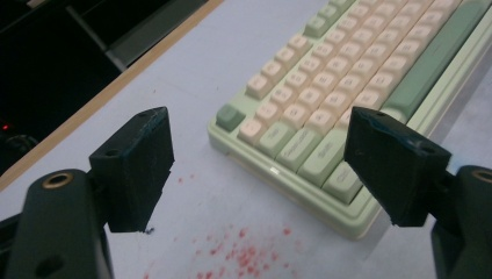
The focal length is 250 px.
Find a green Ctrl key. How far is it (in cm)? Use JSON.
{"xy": [230, 116], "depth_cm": 20.1}
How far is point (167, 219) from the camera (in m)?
0.210
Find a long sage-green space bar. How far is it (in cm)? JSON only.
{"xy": [414, 87], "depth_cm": 16.5}
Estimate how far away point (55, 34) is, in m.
1.306
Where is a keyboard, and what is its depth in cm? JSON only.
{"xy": [383, 55], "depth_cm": 19.2}
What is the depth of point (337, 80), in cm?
19.5
